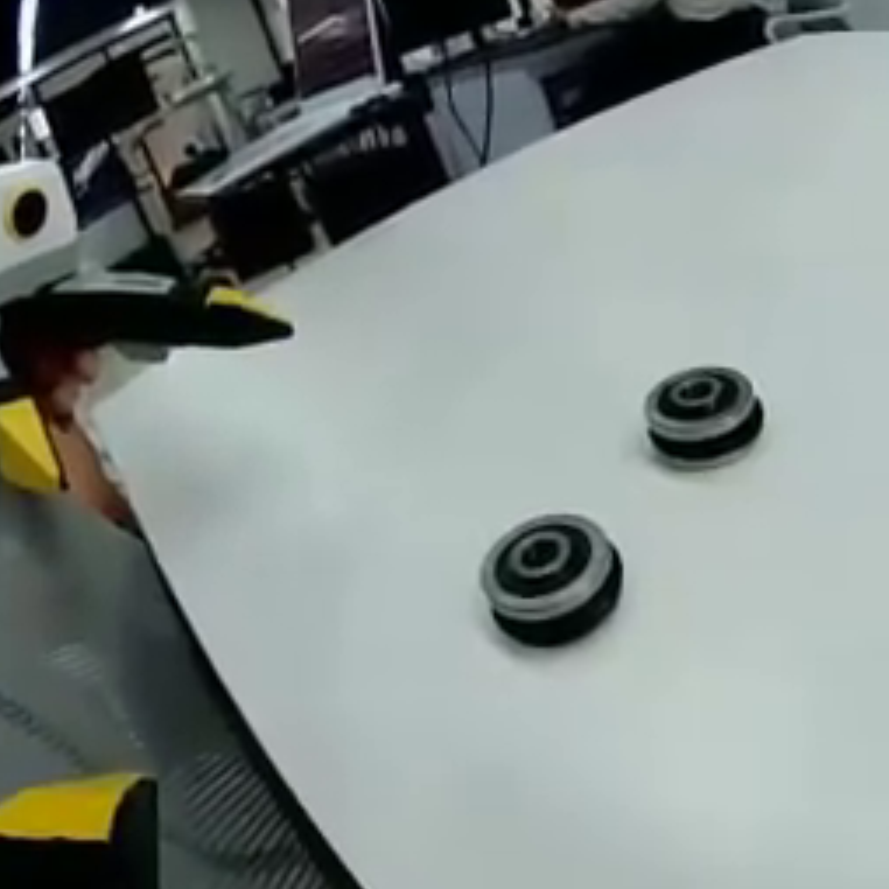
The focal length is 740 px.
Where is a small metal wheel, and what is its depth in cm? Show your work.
Position in the image: (547, 572)
Edges: (490, 611), (615, 548)
Apparent size = sqrt((615 - 490)^2 + (611 - 548)^2) = 140 px
Real size: about 4.2 cm
Depth = focal length * real size / apparent size = 740 * 4.2 / 140 = 22.2 cm
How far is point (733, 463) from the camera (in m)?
0.264
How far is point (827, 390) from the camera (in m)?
0.281
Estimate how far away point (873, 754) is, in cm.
15.9
